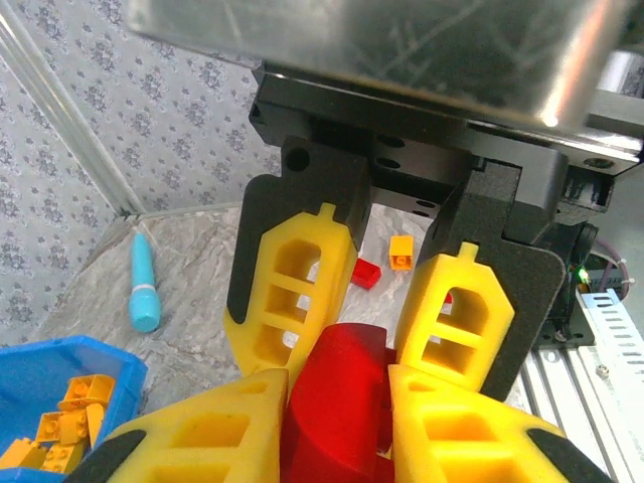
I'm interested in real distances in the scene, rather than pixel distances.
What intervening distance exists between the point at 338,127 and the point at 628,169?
6.7 cm

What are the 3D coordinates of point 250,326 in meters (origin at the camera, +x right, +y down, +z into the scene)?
(-0.019, 0.021, 0.098)

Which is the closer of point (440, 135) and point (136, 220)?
point (440, 135)

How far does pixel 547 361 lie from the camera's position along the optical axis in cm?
44.2

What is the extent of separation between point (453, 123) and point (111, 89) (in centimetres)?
79.3

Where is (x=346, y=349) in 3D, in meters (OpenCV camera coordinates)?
(0.005, 0.025, 0.091)

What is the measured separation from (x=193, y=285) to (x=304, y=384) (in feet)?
1.981

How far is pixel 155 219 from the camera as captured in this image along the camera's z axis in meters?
0.800

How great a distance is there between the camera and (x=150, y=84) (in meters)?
0.698

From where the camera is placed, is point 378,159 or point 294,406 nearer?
point 294,406

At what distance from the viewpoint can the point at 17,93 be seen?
672 millimetres

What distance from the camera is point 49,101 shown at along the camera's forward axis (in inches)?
28.04

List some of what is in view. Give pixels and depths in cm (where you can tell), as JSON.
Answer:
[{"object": "plate", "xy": [401, 49]}, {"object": "red brick", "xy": [338, 433], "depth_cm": 6.9}]

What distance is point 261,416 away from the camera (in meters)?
0.068

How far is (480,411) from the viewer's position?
2.65 inches

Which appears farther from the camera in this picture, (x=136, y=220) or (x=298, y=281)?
(x=136, y=220)

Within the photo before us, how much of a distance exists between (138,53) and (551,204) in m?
0.752

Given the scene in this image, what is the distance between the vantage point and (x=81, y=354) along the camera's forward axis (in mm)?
468
